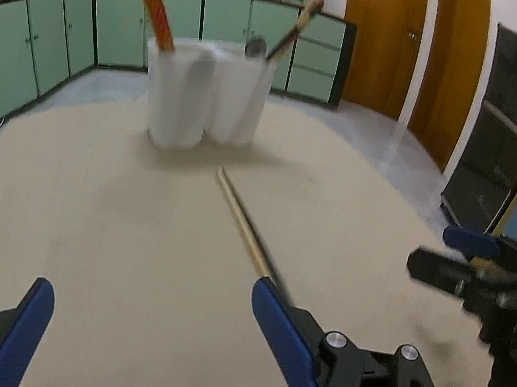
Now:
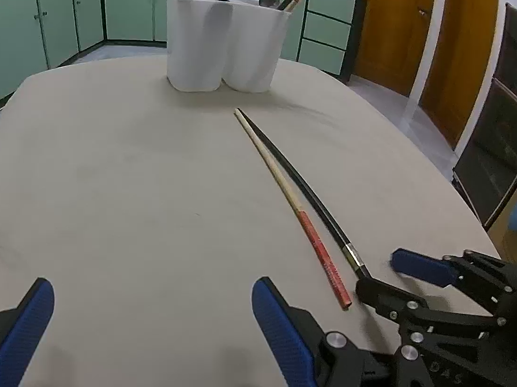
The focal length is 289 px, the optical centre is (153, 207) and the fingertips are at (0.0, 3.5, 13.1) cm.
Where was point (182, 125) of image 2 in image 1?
[160, 192]
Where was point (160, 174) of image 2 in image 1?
[136, 249]
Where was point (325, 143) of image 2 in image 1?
[306, 202]
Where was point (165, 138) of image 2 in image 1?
[143, 206]
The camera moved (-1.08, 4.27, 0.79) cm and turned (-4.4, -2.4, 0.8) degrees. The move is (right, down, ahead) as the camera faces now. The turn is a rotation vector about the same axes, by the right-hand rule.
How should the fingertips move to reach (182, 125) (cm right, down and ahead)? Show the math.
Same point in image 1: (160, 192)
Lens distortion: small
With the camera's turn undone = (160, 192) rotated by (4.4, 2.4, -0.8) degrees = (172, 169)
Parallax in y = 169 - 125 = 44 px
Pixels from centre = 169 - 207 = -38 px
Depth = (focal length * move down - pixels from centre * move ahead) / parallax = (289 * 4.27 - (-38) * 0.79) / 44 = (1234.03 - (-30.02)) / 44 = 1264.05 / 44 = 28.7 cm
Right of the camera ≈ 3.0 cm
Down from the camera ≈ -8.4 cm
From the fingertips = (right, down, depth) - fingertips = (3.0, -8.4, 28.7) - (0.0, 3.5, 13.1) = (3.0, -11.9, 15.6) cm
Between the fingers? no
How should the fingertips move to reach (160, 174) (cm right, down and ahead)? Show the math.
Same point in image 1: (136, 249)
Lens distortion: small
With the camera's turn undone = (136, 249) rotated by (4.4, 2.4, -0.8) degrees = (149, 227)
Parallax in y = 227 - 174 = 53 px
Pixels from centre = 227 - 207 = 20 px
Depth = (focal length * move down - pixels from centre * move ahead) / parallax = (289 * 4.27 - 20 * 0.79) / 53 = (1234.03 - 15.8) / 53 = 1218.23 / 53 = 23.0 cm
Right of the camera = (x - centre x) * depth / focal length = (160 - 153) * 23.0 / 289 = 0.6 cm
Down from the camera = (y - centre y) * depth / focal length = (174 - 207) * 23.0 / 289 = -2.6 cm
From the fingertips = (right, down, depth) - fingertips = (0.6, -2.6, 23.0) - (0.0, 3.5, 13.1) = (0.6, -6.1, 9.9) cm
Between the fingers? no
